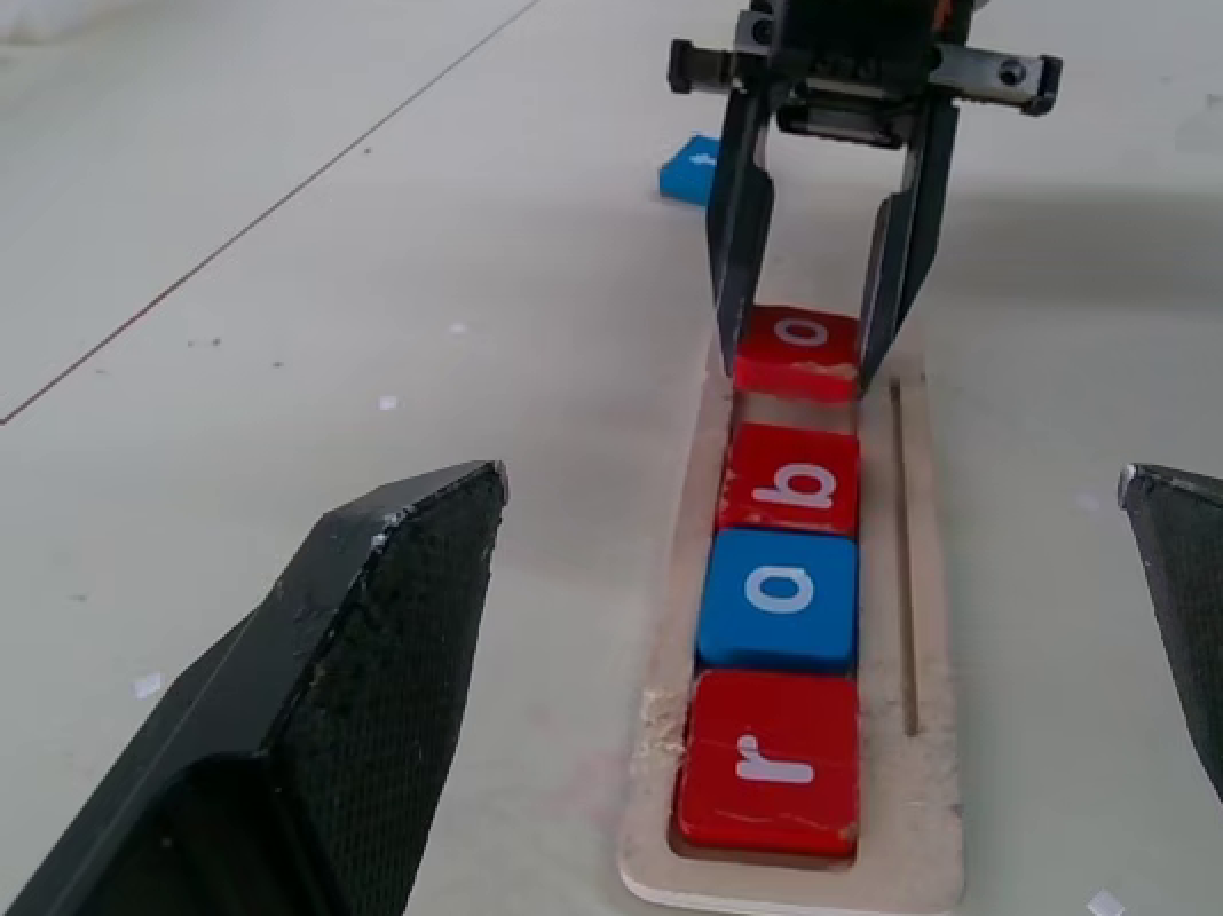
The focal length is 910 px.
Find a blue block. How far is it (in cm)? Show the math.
Location: (782, 587)
Edges: (704, 597), (855, 605)
Size in the image = sqrt((855 - 704)^2 + (605 - 597)^2) = 151 px
Actual size: about 3.1 cm
Depth = focal length * actual size / size in the image = 910 * 3.1 / 151 = 18.7 cm
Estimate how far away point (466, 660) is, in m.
0.090
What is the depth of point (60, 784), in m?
0.157
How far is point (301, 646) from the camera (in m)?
0.062
